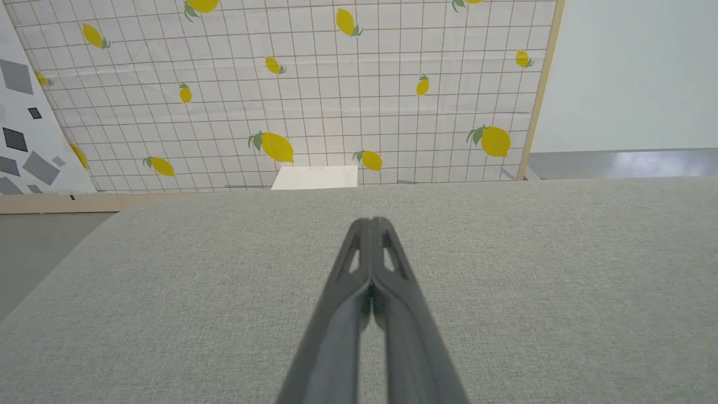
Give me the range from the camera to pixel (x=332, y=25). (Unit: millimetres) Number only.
762

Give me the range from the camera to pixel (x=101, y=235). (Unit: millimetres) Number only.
395

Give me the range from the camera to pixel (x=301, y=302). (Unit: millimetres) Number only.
274

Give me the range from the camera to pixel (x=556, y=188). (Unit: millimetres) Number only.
401

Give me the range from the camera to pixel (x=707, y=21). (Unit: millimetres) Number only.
871

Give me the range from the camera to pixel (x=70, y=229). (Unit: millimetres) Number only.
1021

